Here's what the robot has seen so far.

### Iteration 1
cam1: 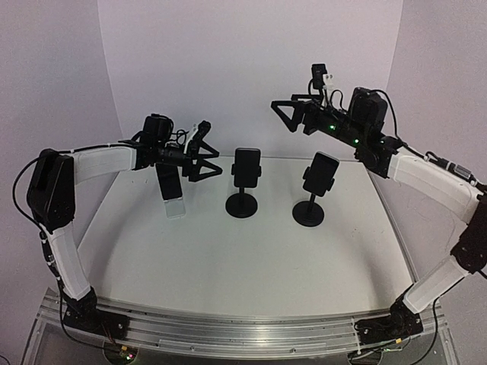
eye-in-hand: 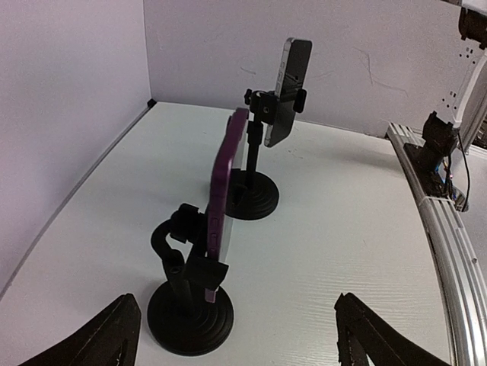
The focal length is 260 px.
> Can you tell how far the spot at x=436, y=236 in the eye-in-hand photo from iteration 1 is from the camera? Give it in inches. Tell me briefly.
Approximately 15.8in.

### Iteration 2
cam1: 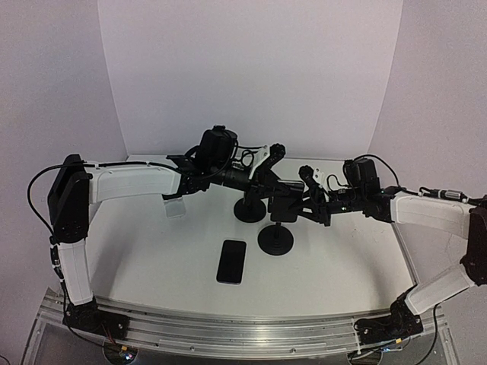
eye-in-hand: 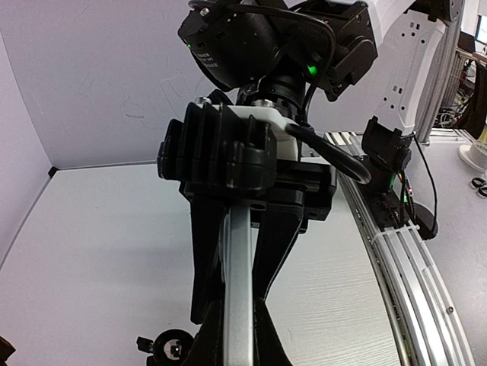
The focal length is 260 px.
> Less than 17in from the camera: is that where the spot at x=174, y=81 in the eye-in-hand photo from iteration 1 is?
no
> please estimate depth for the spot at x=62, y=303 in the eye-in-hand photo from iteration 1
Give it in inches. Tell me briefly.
It's 11.5in away.
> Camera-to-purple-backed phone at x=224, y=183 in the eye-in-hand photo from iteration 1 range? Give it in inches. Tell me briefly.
That's 5.4in.
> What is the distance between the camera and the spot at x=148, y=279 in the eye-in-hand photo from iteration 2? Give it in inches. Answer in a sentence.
The camera is 14.4in from the spot at x=148, y=279 in the eye-in-hand photo from iteration 2.
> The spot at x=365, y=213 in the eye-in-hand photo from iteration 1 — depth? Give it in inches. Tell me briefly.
17.7in.
